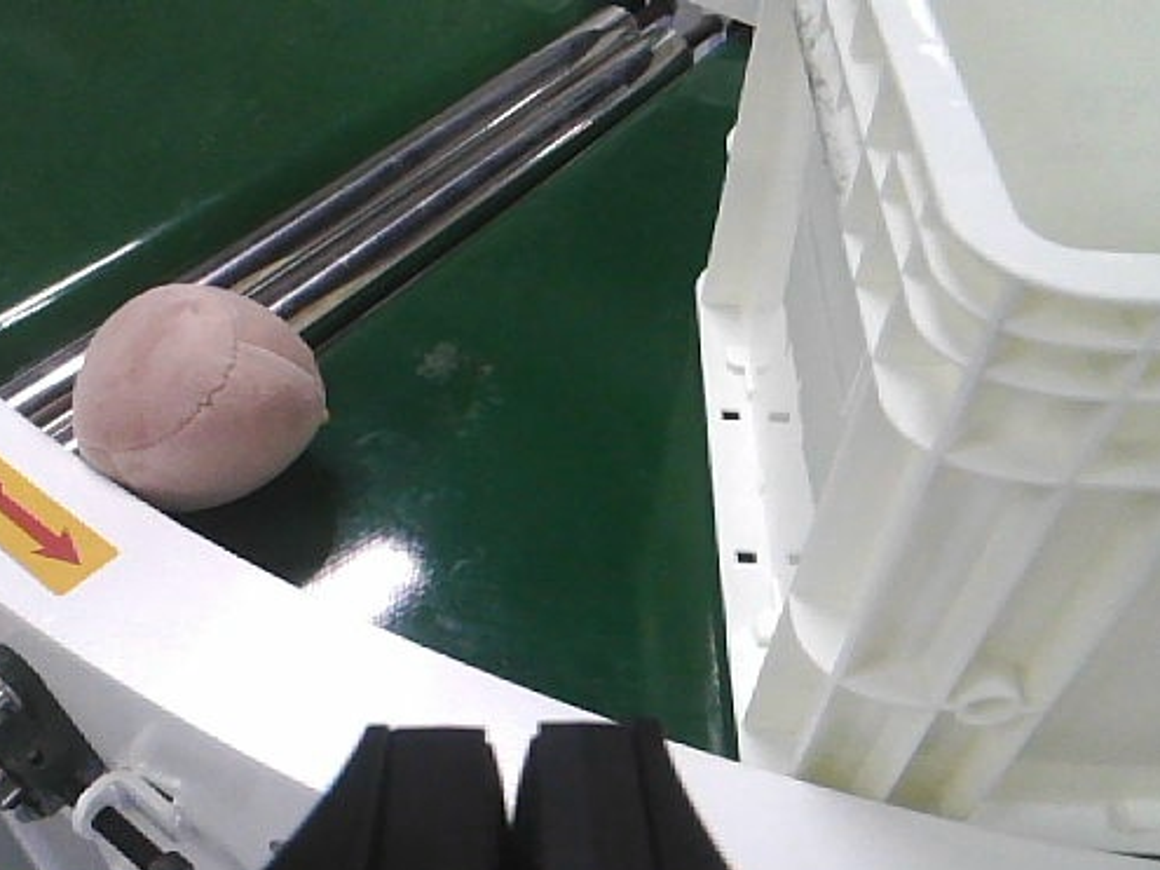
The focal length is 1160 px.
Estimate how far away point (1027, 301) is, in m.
0.211
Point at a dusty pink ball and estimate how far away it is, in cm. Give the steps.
Position in the image: (205, 392)
Endpoints: (97, 333), (292, 463)
Span in pixels = sqrt((292 - 97)**2 + (463 - 333)**2) = 234 px
Real span ~ 8.1 cm
Depth = focal length * real span / span in pixels = 1160 * 8.1 / 234 = 40.2 cm
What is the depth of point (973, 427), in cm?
23.8
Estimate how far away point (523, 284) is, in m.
0.550
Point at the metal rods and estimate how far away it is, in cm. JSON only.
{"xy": [444, 167], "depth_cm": 60.7}
